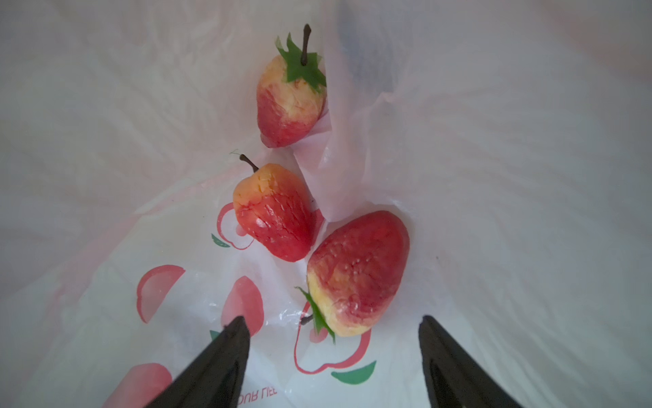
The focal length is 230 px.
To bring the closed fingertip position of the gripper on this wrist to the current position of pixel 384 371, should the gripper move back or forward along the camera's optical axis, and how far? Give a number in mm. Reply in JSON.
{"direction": "forward", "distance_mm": 69}

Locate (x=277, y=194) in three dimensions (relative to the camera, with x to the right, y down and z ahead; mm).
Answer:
(-38, -2, 164)

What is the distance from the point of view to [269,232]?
0.17 m

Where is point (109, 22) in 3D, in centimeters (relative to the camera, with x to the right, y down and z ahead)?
(-28.2, -20.7, 29.0)

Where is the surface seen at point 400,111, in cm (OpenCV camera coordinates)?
(4.9, -5.8, 16.5)

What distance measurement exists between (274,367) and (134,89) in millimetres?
408

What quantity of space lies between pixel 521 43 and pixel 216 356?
20.8 centimetres

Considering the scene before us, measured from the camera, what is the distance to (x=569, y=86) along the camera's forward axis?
4.93 inches

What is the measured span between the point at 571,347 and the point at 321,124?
202 mm

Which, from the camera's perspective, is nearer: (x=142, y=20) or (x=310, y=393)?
(x=310, y=393)

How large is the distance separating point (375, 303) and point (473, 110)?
0.13 metres

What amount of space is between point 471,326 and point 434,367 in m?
0.08

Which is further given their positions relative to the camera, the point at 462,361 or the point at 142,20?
the point at 142,20

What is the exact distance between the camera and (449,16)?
0.15 metres

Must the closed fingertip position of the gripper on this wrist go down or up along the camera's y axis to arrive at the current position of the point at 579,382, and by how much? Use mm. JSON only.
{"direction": "down", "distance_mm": 39}

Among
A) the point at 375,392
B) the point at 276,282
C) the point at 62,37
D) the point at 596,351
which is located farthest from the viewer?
the point at 62,37

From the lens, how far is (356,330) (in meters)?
0.14

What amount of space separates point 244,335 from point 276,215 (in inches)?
3.23

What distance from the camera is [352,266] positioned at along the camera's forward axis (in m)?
0.14

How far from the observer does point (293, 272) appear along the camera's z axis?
200mm

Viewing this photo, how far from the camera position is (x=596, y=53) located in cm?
12.1

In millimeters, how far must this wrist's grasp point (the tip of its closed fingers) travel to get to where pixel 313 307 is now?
67

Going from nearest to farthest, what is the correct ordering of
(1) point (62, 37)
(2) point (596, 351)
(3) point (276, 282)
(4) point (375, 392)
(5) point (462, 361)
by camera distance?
(5) point (462, 361) → (2) point (596, 351) → (4) point (375, 392) → (3) point (276, 282) → (1) point (62, 37)

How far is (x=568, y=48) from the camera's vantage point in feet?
0.41

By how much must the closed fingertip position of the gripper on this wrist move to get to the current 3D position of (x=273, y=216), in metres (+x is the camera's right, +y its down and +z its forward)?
(-0.041, -0.038, 0.068)

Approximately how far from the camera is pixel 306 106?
0.18 metres

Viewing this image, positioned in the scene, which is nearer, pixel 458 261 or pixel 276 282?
pixel 458 261
